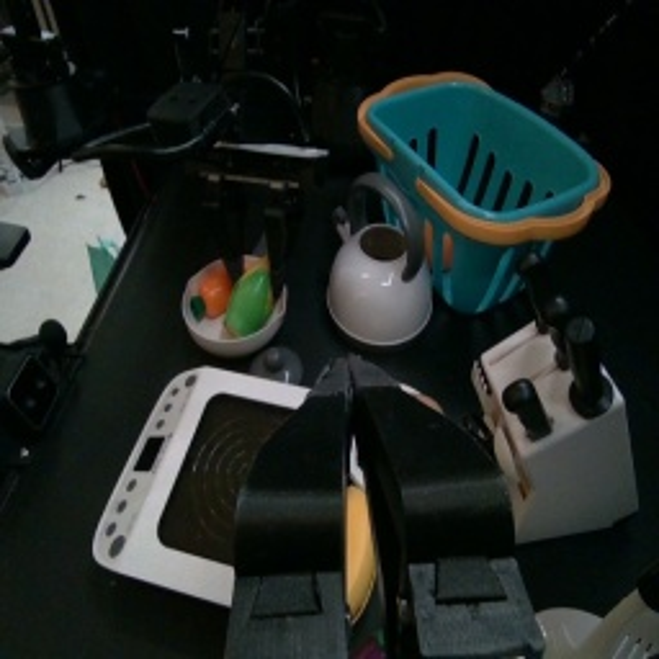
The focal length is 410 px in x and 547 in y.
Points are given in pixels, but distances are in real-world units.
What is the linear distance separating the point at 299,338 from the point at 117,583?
235 millimetres

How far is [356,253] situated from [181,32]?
57.6cm

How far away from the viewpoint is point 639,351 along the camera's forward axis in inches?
17.09

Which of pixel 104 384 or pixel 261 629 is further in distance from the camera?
pixel 104 384

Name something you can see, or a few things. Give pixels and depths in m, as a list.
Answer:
- corn (253, 305): 0.417 m
- white scale (222, 464): 0.325 m
- white kettle (382, 279): 0.409 m

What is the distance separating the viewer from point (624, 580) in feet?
0.99

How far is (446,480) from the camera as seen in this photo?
0.08 m

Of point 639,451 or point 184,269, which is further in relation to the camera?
point 184,269

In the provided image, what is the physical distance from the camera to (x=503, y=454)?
10.31 inches

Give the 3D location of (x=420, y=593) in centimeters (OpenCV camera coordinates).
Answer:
(1.6, 3.5, 7.1)

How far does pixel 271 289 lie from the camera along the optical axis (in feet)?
1.41

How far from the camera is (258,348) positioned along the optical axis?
41.9cm

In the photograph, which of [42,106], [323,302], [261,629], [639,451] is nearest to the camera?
[261,629]

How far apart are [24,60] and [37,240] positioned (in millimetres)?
1431

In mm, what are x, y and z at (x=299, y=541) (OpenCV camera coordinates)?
(-5, 28, 71)

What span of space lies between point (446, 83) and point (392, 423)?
0.52m

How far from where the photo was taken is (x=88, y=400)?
405 mm

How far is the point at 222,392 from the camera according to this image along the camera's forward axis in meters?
0.36
